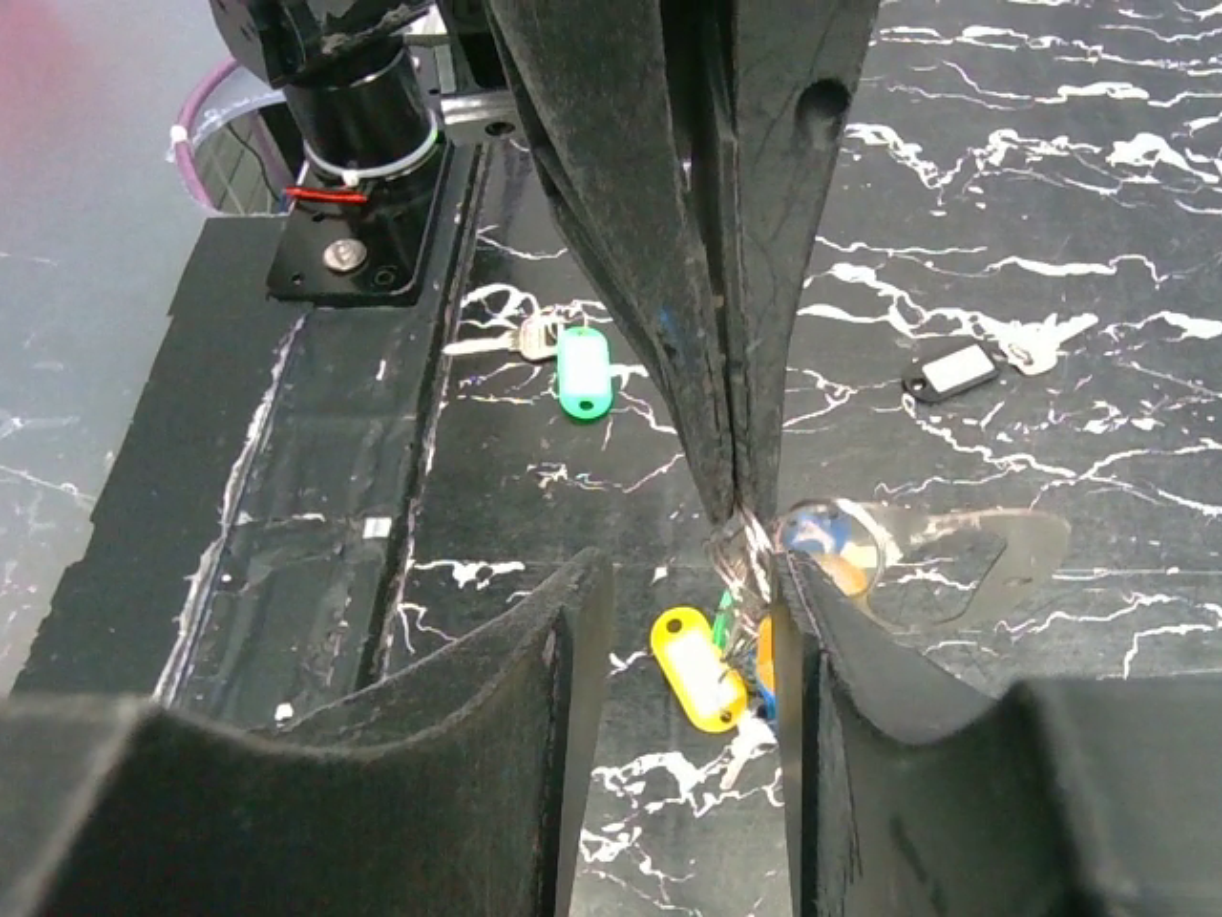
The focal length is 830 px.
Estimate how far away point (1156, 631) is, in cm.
30.9
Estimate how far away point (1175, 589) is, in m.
0.317
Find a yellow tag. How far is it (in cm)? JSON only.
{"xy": [709, 688], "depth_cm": 28.9}
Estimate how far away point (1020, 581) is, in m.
0.318
